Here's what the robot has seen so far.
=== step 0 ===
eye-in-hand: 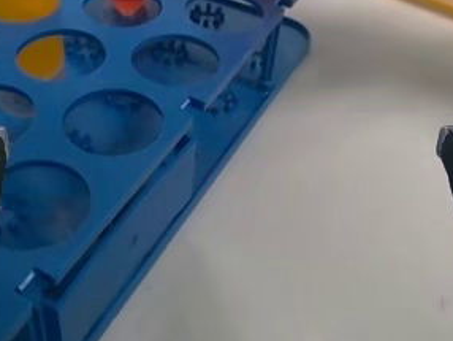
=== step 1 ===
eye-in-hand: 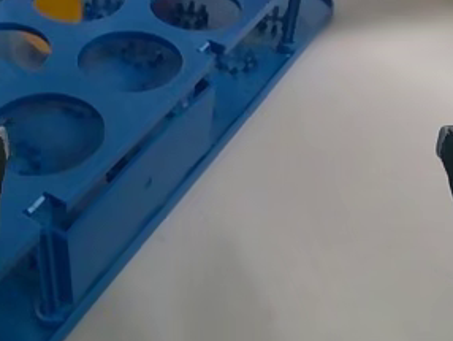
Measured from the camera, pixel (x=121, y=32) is 6.9 inches away.
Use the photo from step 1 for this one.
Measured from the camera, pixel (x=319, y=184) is 8.0 inches away.
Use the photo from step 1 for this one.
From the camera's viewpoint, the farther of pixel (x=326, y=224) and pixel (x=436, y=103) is pixel (x=436, y=103).
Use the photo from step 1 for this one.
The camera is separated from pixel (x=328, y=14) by 10.8 inches.
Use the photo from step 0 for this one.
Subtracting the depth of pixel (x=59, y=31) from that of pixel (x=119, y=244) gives -1.7 inches.
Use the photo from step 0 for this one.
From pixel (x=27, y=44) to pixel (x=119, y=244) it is 3.2 inches.
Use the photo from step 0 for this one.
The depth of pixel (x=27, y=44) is 7.8 inches.
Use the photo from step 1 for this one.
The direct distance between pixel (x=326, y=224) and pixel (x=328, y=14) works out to 4.6 inches.
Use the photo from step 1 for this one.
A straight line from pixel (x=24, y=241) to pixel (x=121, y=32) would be 3.1 inches long.
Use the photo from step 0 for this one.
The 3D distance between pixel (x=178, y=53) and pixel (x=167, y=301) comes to 3.2 inches.
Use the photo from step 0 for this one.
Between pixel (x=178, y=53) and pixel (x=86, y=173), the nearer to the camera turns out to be pixel (x=86, y=173).
